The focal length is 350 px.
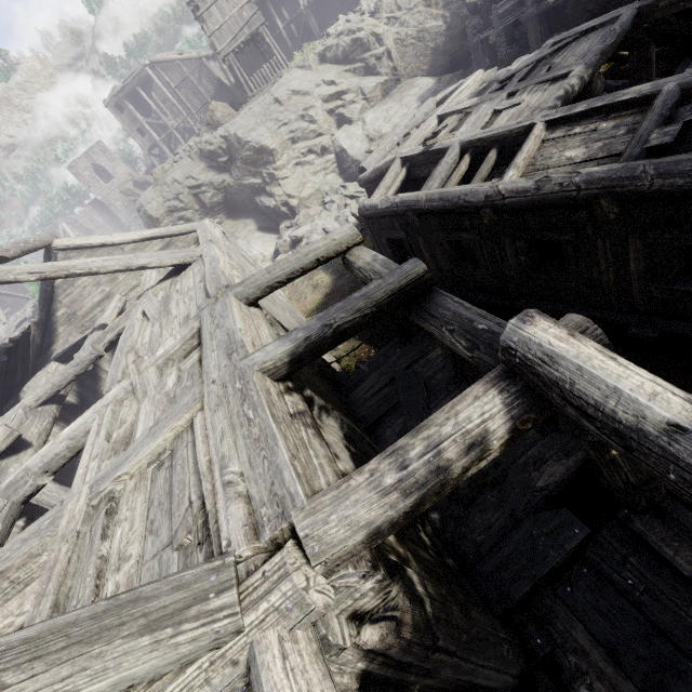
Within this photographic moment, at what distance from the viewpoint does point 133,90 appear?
37.9m

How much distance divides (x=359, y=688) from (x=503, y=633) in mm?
1559

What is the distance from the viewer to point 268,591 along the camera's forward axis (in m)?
1.96

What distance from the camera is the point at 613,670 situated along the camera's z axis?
3172mm

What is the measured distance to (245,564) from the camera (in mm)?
2191

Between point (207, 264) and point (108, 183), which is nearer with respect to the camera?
point (207, 264)

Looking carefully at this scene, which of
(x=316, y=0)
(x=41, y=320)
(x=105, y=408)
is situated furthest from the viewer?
(x=316, y=0)

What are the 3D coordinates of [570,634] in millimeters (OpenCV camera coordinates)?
(2244, 2882, 3461)

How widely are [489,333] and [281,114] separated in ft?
69.3

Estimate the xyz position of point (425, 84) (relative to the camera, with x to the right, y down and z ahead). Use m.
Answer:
(4.65, -15.29, 20.27)

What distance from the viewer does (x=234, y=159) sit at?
66.1ft

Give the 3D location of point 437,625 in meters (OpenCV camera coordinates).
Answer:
(0.68, 2.08, 2.57)

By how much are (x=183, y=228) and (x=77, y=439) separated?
31.5ft

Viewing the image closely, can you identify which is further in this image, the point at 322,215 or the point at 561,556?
the point at 322,215

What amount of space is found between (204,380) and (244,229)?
1957 centimetres

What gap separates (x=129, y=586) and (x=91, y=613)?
1.29 metres

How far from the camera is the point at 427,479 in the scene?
2131 millimetres

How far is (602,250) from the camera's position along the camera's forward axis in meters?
6.16

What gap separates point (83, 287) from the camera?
12828 mm

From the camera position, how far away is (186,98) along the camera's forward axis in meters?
40.2

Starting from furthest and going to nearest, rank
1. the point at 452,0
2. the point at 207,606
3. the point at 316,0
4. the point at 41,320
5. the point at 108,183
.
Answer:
the point at 108,183, the point at 316,0, the point at 452,0, the point at 41,320, the point at 207,606

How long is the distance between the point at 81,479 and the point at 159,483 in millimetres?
1564
